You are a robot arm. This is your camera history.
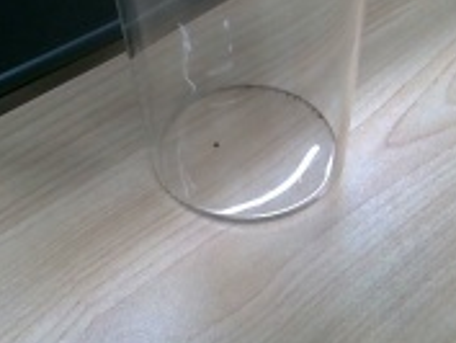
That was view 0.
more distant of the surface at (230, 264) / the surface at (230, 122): surface at (230, 264)
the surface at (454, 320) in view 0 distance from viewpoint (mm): 151
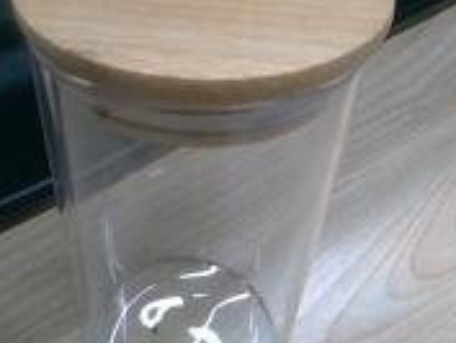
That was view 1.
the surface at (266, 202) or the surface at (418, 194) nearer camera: surface at (266, 202)
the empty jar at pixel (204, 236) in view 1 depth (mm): 104
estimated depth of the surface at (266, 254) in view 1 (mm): 114
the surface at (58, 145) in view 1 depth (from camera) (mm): 102
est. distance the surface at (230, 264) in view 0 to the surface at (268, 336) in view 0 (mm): 23
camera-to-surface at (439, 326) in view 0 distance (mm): 150
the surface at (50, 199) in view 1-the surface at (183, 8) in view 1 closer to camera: surface at (183, 8) in view 1
